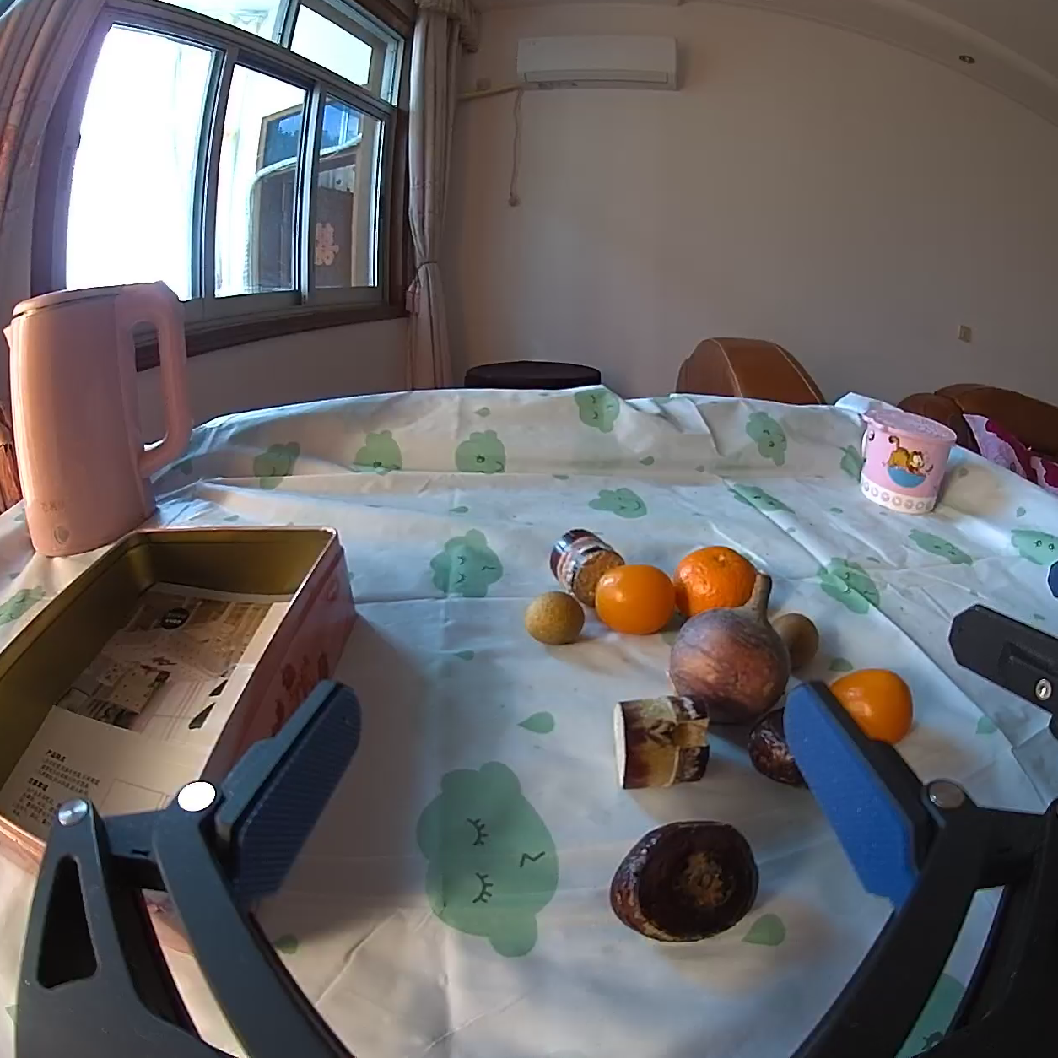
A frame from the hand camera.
- Give the pixel coordinates of the tabletop. If it isn't there, say "null".
- (671,468)
- At which pixel can you see the large brown pear-shaped fruit, and how far away, in centimetres? If it isn't there, say "null".
- (730,666), 17.9 centimetres
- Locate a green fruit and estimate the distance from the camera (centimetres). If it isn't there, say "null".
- null
